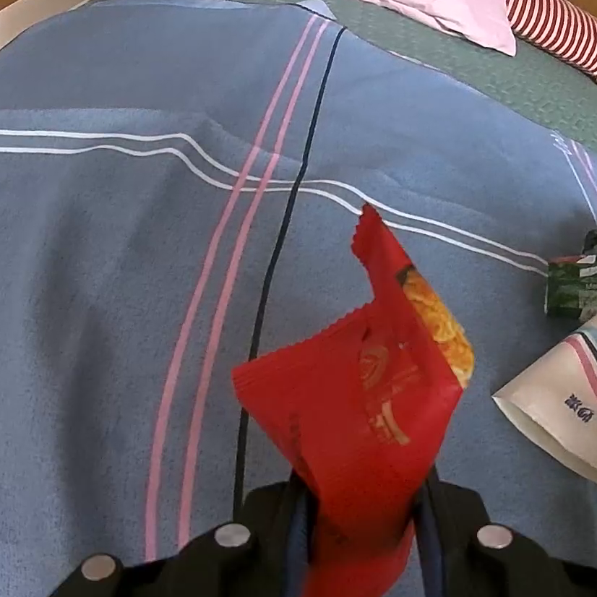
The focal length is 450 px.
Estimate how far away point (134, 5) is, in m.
0.325
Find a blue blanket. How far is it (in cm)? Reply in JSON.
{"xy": [29, 303], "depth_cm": 16.1}
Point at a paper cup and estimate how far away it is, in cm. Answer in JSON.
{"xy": [564, 401], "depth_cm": 22.3}
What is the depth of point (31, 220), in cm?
17.9
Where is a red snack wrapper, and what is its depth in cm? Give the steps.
Pixel: (359, 401)
Edge pixels: (271, 439), (468, 381)
Size in the image = √((468 − 271)² + (439 − 381)²) = 205 px
True size ≈ 4.5 cm
Distance = focal length × true size / size in the image = 450 × 4.5 / 205 = 9.9 cm
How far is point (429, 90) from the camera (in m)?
0.401
